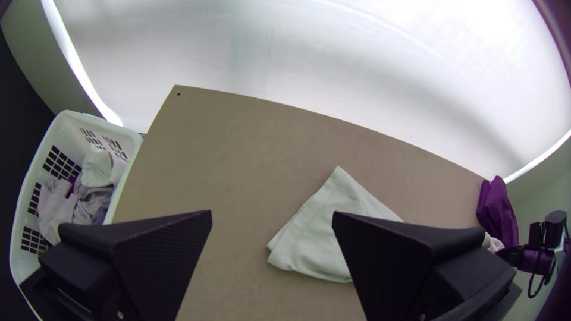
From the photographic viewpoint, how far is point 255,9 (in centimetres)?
26.9

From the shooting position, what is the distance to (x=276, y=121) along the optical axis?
1.240 feet

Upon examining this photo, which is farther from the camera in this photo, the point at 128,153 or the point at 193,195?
the point at 128,153

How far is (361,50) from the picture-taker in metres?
0.30

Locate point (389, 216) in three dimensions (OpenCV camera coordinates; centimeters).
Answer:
(21.8, 9.5, 32.3)

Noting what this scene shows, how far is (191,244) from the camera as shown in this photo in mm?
82

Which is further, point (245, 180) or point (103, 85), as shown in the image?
point (103, 85)

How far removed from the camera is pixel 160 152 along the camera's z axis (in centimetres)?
32.4

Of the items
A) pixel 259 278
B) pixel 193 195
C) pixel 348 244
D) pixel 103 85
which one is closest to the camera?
pixel 348 244

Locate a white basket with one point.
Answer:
(27, 208)

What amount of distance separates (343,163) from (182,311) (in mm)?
369

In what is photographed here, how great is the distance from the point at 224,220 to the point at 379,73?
0.39m

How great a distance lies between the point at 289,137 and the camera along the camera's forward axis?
1.203 ft

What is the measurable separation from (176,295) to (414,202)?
43.9 centimetres

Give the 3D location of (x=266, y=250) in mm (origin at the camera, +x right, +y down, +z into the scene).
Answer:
(-7, 126, 282)

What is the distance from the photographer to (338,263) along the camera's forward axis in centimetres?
26.2

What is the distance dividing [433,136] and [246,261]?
567 millimetres

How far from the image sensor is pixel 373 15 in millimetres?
234
